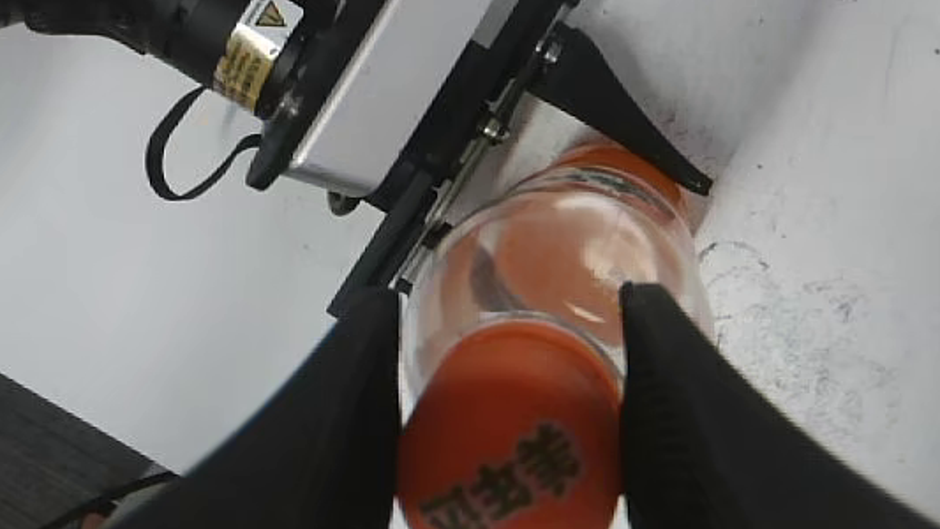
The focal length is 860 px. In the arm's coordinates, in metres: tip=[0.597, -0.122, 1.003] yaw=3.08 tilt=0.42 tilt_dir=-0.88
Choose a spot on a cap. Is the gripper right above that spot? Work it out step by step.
Cap: at (510, 457)
Spot straight below the gripper: (514, 358)
Offset right in the picture: about 0.003 m
Offset up in the picture: about -0.007 m
Picture right, in the arm's axes = (cos(yaw), sin(yaw)) = (cos(3.08), sin(3.08)) = (-0.998, 0.062)
Picture up, in the arm's axes = (-sin(yaw), cos(yaw)) = (-0.062, -0.998)
Move = offset right * picture right + offset up * picture up = 0.003 * (-0.998, 0.062) + (-0.007) * (-0.062, -0.998) = (-0.003, 0.007) m
Target = tip + move = (0.597, -0.122) + (-0.003, 0.007) = (0.594, -0.115) m
Distance to move = sqrt((-0.003)^2 + 0.007^2) = 0.008 m
Lined up (within 0.02 m)? 0.008 < 0.02, so yes
